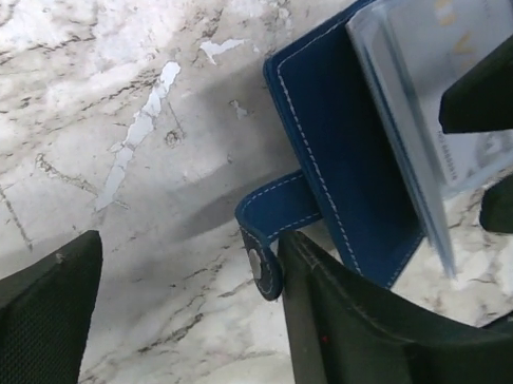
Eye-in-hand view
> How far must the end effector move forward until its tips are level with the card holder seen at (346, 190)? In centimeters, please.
2.0 cm.
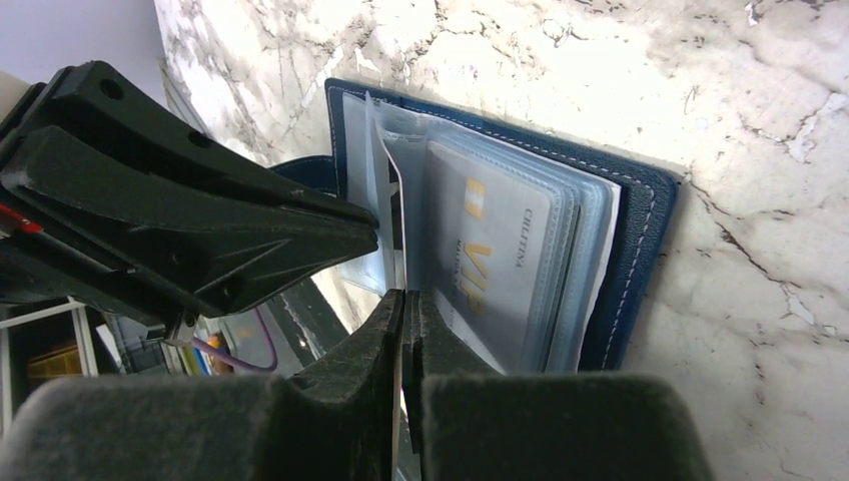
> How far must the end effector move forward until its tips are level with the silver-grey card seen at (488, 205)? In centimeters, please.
1.2 cm.
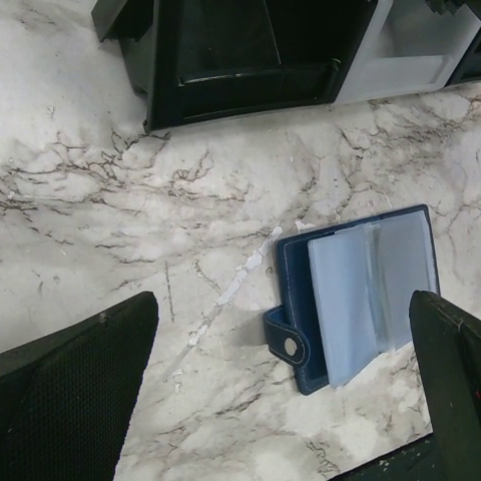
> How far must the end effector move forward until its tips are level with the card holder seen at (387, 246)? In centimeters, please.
12.5 cm.
